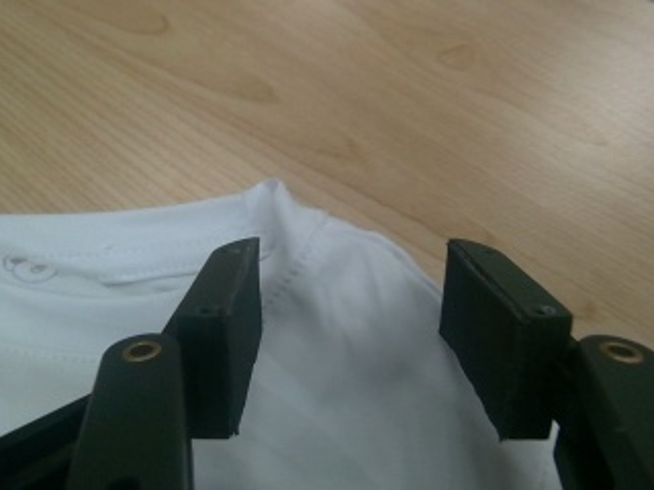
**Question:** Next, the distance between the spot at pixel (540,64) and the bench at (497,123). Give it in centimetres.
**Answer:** roughly 3.4 centimetres

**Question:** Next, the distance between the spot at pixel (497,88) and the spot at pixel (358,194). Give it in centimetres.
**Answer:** roughly 6.7 centimetres

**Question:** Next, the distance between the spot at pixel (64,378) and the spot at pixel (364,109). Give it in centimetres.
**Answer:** roughly 11.5 centimetres

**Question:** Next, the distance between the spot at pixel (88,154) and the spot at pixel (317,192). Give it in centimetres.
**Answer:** roughly 7.2 centimetres

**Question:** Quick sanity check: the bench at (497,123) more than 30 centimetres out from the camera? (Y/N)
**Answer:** N.

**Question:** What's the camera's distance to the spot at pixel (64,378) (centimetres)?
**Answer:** Somewhere near 8.8 centimetres.

